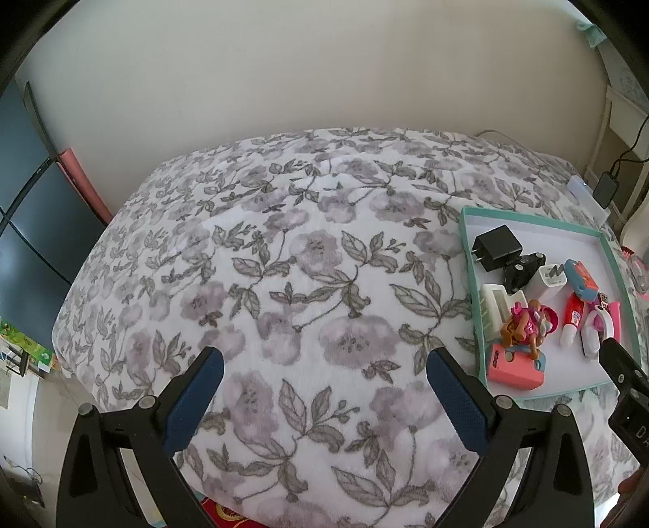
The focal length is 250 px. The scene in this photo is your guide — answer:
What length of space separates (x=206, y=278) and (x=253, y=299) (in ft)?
0.304

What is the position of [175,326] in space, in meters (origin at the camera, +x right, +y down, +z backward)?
(-0.199, 0.063, -0.290)

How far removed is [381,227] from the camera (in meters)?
0.318

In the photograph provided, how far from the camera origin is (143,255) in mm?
397

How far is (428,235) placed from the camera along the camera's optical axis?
29.7 centimetres

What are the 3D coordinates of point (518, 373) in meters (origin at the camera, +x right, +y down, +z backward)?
(0.179, 0.086, -0.164)

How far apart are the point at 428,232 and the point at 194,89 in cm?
73.0

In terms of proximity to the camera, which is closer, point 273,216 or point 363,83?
point 273,216

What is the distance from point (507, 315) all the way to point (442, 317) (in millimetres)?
70

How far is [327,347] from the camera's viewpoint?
0.244m

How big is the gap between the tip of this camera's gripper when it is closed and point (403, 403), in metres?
0.126

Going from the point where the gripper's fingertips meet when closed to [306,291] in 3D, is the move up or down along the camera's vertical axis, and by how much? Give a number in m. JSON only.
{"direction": "up", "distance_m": 0.021}

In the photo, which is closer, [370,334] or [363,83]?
[370,334]

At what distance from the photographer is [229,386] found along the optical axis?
0.770ft

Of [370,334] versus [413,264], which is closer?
[370,334]

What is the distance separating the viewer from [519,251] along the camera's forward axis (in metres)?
0.224

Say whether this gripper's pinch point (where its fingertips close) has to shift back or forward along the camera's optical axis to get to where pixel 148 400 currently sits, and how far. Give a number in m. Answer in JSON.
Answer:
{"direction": "back", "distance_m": 0.068}

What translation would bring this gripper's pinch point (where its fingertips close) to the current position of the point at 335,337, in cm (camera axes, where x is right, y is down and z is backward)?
(1.3, 2.4, -11.8)

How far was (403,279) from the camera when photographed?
0.271m

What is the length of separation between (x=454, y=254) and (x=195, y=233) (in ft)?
1.291

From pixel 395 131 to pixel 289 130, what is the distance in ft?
0.909

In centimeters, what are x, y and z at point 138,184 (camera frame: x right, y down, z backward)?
(-83.0, -42.7, -83.3)

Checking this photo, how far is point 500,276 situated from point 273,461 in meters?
0.316

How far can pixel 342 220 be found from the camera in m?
0.338

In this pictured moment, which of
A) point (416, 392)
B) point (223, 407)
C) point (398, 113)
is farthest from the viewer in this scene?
point (398, 113)

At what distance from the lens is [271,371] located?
0.239 m

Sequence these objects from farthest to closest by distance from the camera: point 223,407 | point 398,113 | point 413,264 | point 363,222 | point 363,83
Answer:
point 398,113
point 363,83
point 363,222
point 413,264
point 223,407
